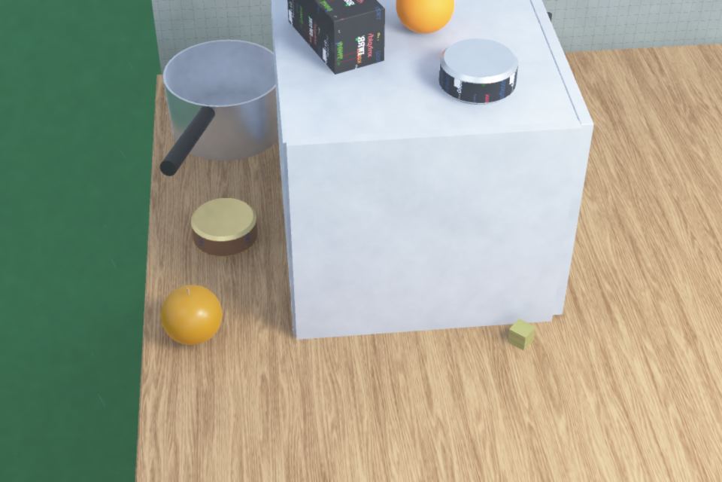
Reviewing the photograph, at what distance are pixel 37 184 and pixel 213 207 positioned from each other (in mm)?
1219

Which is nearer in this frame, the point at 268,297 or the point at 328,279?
the point at 328,279

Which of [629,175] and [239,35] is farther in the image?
[239,35]

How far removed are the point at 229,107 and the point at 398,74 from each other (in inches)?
14.45

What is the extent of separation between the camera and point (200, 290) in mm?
1367

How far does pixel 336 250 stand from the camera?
1306 millimetres

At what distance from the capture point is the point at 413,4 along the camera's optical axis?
1.322 meters

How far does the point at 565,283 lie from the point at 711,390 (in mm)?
207

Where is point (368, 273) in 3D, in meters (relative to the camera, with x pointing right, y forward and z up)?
(0.009, 1.335, -0.038)

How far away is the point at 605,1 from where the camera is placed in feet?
6.617

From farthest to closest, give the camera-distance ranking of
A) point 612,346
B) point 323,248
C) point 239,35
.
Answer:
1. point 239,35
2. point 612,346
3. point 323,248

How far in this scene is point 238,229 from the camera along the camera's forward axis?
58.71 inches

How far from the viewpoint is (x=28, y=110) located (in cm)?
282.7

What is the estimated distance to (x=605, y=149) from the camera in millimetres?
1674

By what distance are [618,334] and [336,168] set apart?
1.389 ft

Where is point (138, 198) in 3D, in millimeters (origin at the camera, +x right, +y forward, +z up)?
(-493, 2578, 94)

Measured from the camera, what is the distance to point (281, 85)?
1284mm
